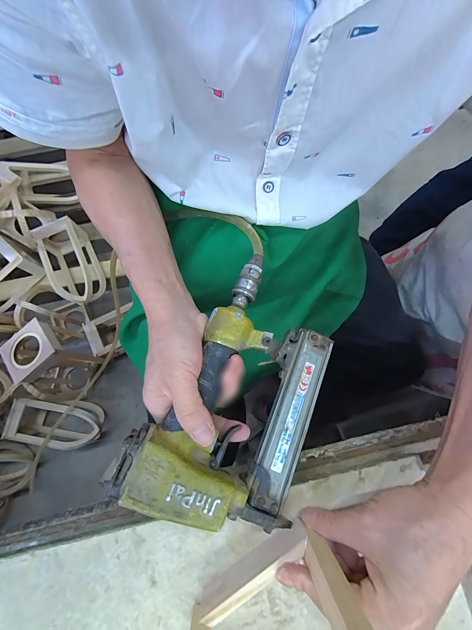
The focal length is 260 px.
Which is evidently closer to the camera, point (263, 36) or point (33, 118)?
point (263, 36)

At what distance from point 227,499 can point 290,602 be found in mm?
118

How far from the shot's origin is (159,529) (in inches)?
9.08

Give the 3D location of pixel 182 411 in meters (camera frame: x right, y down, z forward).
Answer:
(-0.041, 0.074, 0.198)

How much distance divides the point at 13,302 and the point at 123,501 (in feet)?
3.20

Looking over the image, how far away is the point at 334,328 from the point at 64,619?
430 millimetres

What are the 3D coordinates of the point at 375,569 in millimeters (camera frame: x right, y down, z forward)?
(92, 168, 171)

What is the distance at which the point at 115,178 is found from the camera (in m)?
0.26

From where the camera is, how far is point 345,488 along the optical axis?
0.24m

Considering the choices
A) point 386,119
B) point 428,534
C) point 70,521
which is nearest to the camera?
point 428,534

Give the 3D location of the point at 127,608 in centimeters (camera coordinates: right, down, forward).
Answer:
(-9.1, 24.7, 21.8)

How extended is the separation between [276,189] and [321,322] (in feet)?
0.71

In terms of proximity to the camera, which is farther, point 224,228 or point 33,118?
point 224,228

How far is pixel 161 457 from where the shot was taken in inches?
7.63

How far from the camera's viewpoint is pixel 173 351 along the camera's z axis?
203 millimetres

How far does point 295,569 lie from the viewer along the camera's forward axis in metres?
0.19

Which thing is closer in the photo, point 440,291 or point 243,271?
point 243,271

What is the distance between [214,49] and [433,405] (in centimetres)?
89.9

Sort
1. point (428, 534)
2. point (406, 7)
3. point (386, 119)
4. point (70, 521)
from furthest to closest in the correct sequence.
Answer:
point (70, 521) > point (386, 119) > point (428, 534) > point (406, 7)

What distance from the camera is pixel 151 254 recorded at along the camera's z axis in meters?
0.25

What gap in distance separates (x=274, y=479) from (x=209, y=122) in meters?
0.30

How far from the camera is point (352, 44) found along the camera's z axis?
0.16 m

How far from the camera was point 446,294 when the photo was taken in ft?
1.28
